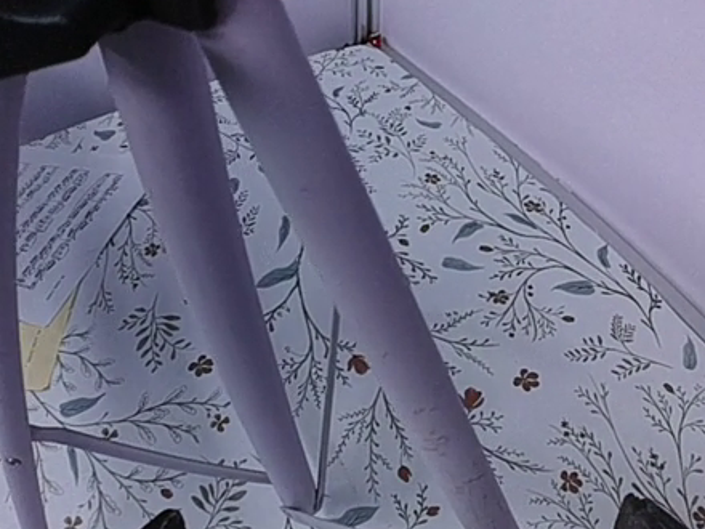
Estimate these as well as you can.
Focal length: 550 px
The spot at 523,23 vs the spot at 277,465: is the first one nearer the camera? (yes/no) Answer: No
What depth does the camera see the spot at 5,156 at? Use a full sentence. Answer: The z-distance from the camera to the spot at 5,156 is 9.7 centimeters.
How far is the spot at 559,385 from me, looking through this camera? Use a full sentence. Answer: Seen from the camera, the spot at 559,385 lies at a depth of 32.7 centimeters.
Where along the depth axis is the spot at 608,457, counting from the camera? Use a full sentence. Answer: In this image, the depth of the spot at 608,457 is roughly 28.9 centimeters.
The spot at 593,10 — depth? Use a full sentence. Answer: From the viewpoint of this photo, the spot at 593,10 is 38.2 centimeters away.
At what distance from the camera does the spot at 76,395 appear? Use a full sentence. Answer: The z-distance from the camera to the spot at 76,395 is 33.6 centimeters.
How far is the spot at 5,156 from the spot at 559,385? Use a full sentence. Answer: The distance from the spot at 5,156 to the spot at 559,385 is 32.4 centimeters.
